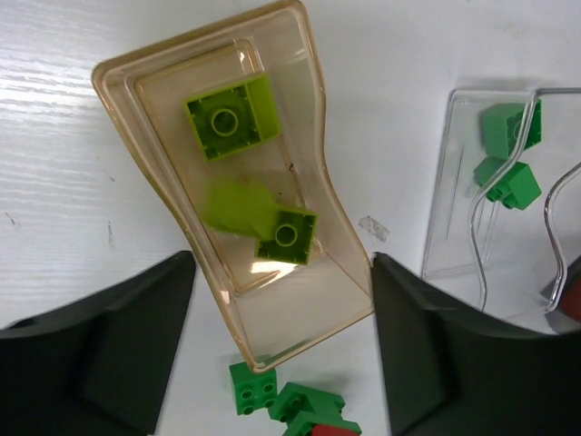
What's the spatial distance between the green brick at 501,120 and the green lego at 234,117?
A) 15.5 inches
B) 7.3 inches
B
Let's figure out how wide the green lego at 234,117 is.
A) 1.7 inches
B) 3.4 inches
A
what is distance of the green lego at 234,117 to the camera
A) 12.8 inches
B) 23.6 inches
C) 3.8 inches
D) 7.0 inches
D
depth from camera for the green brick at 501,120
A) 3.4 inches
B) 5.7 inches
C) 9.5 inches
C
